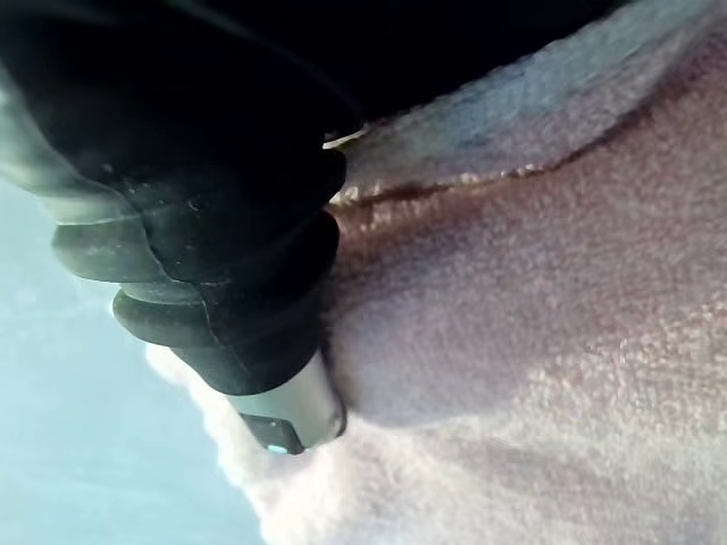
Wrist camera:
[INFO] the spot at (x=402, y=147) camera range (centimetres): 7.1
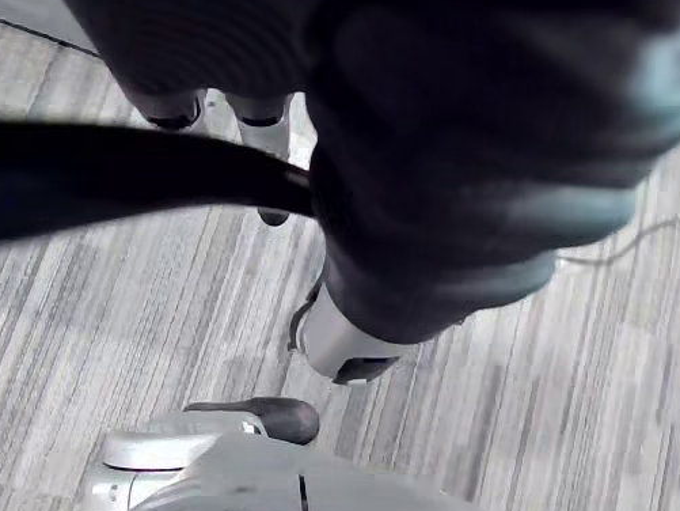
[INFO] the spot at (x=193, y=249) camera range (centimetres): 62.8
